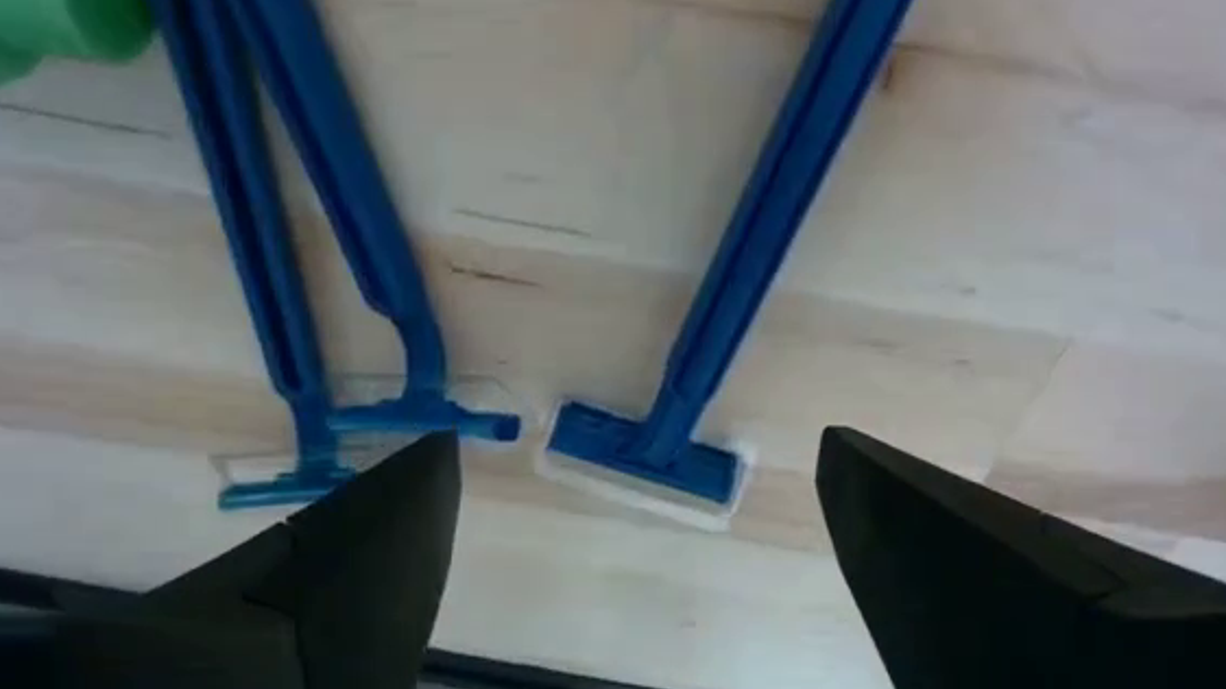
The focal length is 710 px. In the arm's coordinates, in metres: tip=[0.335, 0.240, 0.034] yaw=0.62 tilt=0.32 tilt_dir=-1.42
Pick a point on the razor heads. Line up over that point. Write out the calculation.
Razor heads: at (644, 458)
Going straight down, the gripper lands at: (667, 354)
Offset right in the image ≈ -0.002 m
Offset up in the image ≈ -0.025 m
Image right, in the arm's axes = (cos(yaw), sin(yaw)) = (cos(0.62), sin(0.62)) = (0.814, 0.581)
Image up, in the arm's axes = (-sin(yaw), cos(yaw)) = (-0.581, 0.814)
Move = offset right × image right + offset up × image up = -0.002 × (0.814, 0.581) + (-0.025) × (-0.581, 0.814) = (0.013, -0.022) m
Target = tip + move = (0.335, 0.240) + (0.013, -0.022) = (0.348, 0.218) m
Distance to move = √(0.013² + (-0.022)²) = 0.026 m
Already lined up (within 0.02 m)? 0.026 ≥ 0.02, so no
